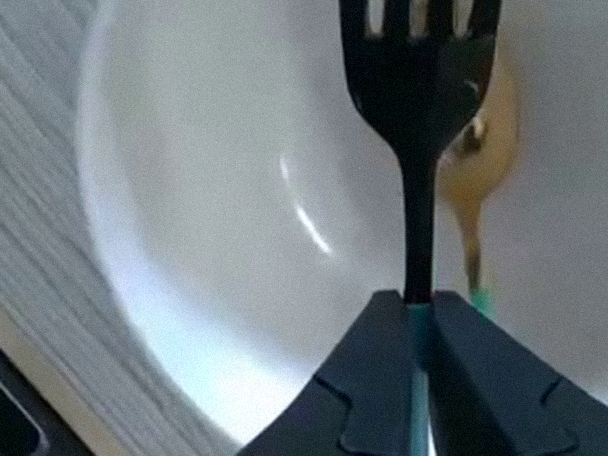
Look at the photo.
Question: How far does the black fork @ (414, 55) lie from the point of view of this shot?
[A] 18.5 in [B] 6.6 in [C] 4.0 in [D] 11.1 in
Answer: C

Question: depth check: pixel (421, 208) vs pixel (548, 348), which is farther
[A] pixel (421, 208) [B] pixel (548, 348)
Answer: B

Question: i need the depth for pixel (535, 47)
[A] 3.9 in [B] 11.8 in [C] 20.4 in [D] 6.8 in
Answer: D

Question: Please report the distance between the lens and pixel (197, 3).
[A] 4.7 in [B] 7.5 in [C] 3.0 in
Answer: B

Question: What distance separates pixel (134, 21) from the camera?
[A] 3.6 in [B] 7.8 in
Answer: B

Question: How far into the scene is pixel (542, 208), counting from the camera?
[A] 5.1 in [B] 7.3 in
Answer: B

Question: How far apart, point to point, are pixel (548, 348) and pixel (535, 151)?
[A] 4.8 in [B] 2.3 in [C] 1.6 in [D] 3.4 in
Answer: B

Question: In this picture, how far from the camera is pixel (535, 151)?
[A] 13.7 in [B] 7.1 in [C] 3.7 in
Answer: B

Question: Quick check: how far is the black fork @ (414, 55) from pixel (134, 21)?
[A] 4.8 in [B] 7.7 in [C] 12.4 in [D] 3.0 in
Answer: A

